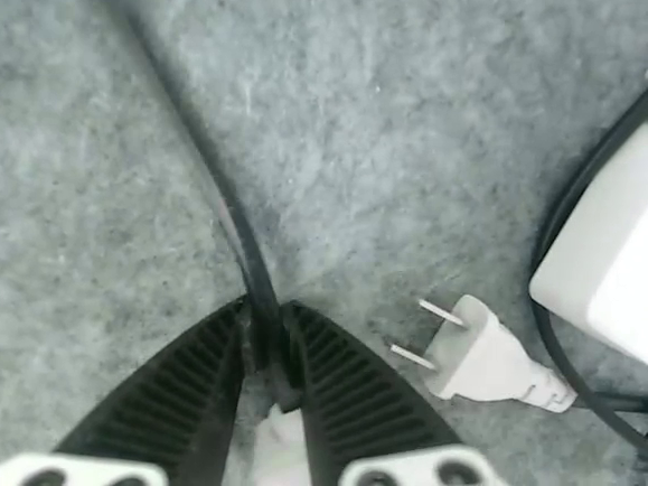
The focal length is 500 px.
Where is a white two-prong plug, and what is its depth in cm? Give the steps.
Pixel: (475, 360)
Opposite edges: (454, 396), (513, 335)
Size in the image = √((513 - 454)² + (396 - 335)²) = 85 px
True size ≈ 2.2 cm
Distance = focal length × true size / size in the image = 500 × 2.2 / 85 = 12.9 cm
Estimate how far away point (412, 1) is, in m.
0.106
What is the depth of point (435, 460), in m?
0.075
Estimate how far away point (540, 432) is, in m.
0.148
